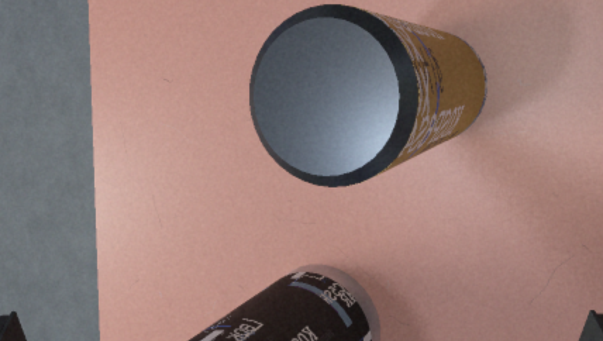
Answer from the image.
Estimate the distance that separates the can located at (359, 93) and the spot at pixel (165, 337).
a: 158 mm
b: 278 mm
b
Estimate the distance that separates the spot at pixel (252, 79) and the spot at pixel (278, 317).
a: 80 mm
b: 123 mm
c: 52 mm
b
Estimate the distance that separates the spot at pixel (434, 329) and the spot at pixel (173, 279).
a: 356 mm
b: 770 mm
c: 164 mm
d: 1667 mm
c
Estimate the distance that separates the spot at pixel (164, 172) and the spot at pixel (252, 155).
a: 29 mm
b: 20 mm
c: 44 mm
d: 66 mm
d
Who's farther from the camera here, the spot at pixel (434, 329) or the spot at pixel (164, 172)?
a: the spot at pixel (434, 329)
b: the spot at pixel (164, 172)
b
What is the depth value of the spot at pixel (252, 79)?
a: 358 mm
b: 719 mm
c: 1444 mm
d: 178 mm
d
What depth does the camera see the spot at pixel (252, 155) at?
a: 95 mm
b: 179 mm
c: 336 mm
c
